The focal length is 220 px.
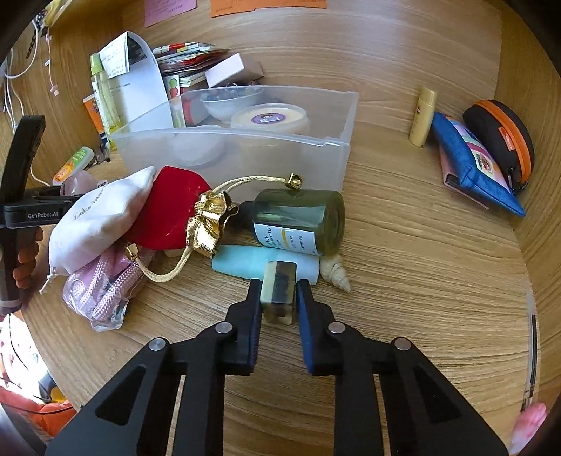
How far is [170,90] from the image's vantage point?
267mm

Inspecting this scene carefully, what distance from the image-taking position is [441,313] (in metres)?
0.115

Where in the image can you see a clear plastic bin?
(245,158)

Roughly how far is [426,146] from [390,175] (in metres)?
0.160

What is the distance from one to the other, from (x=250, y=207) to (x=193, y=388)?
0.123m

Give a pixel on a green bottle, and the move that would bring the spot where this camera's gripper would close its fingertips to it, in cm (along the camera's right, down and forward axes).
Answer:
(301, 220), offset (1.2, -4.3, -0.7)

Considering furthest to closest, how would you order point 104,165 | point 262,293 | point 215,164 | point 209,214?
point 104,165, point 215,164, point 209,214, point 262,293

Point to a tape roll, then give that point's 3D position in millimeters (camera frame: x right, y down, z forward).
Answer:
(268, 117), at (-8, -99, 168)

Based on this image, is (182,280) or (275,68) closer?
(182,280)

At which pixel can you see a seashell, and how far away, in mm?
(338, 274), 130 mm

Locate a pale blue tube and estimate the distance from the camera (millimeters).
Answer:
(242, 264), 138 millimeters

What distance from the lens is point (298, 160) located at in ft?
0.431

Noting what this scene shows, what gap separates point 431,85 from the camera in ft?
0.742

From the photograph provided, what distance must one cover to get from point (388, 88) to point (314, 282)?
0.343 m

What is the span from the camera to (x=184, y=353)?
0.218 ft

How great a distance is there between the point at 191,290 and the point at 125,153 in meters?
0.183

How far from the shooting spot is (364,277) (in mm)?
141

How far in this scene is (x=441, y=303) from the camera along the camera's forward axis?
120 mm

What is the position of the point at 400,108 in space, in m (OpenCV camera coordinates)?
(0.212, -0.213, 0.283)

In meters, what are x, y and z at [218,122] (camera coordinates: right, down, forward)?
(-0.094, -0.176, 0.306)

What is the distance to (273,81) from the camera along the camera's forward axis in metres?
0.321

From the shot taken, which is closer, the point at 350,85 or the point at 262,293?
the point at 262,293
